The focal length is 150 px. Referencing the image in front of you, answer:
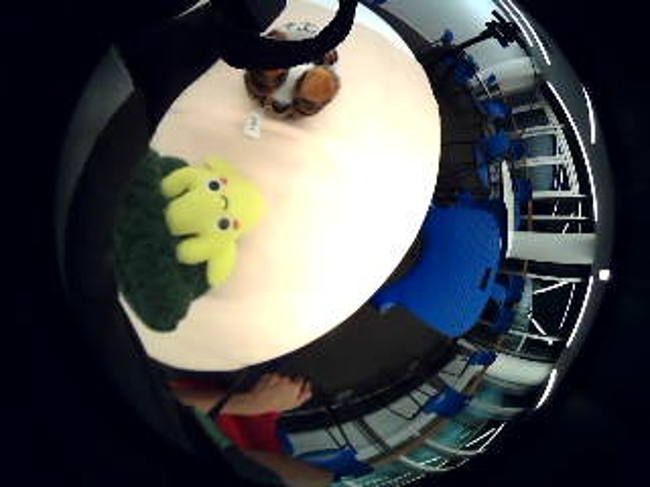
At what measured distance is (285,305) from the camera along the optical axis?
170 mm

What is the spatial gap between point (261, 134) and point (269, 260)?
142mm

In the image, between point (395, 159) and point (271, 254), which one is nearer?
point (271, 254)

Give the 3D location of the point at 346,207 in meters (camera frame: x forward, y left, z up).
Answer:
(0.193, -0.021, 0.034)

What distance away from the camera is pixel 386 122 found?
0.700 feet

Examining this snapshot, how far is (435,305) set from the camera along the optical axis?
1.184ft

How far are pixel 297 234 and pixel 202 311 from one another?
147 millimetres

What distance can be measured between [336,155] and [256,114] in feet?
0.36

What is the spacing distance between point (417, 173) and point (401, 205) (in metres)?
0.08

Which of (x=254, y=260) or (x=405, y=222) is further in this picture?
(x=405, y=222)

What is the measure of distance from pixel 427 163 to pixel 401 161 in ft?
0.30

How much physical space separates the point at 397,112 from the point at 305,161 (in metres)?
0.22

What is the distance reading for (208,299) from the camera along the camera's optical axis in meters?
0.13

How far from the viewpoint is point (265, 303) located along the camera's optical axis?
0.524 feet

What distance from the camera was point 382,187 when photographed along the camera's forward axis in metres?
0.21

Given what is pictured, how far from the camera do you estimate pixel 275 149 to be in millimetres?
152

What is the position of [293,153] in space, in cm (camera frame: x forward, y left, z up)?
(16.1, 4.2, 9.4)

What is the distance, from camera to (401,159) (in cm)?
22.8

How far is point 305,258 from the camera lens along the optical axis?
17.7 cm

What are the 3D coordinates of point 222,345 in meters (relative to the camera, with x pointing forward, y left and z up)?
(0.139, 0.137, -0.143)

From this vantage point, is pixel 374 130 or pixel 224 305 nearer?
pixel 224 305
